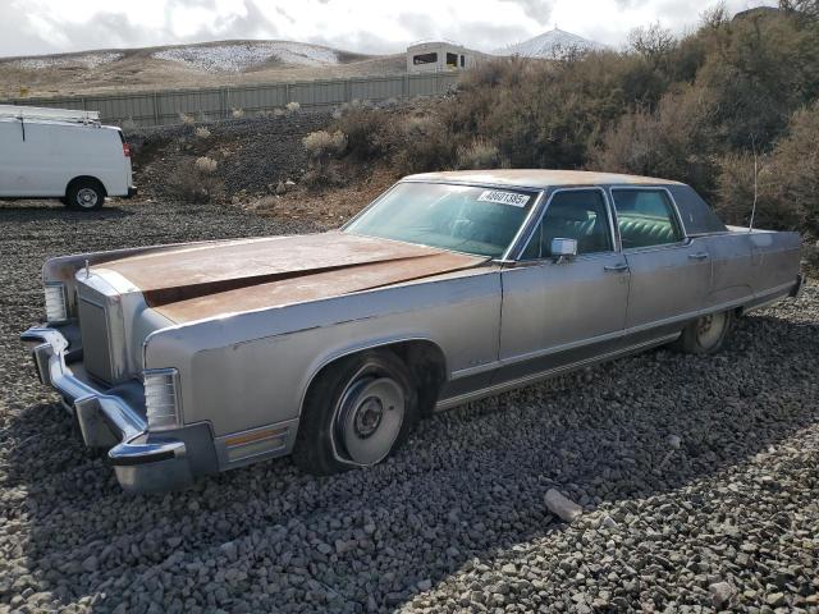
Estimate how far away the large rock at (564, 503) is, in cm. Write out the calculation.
Opposite edges: (544, 494), (578, 518)
Real size ≈ 19.3 cm
Size in pixels = sqrt((578 - 544)^2 + (518 - 494)^2) = 42 px
Focal length ≈ 690 px
Depth = focal length * real size / size in pixels = 690 * 19.3 / 42 = 317.1 cm
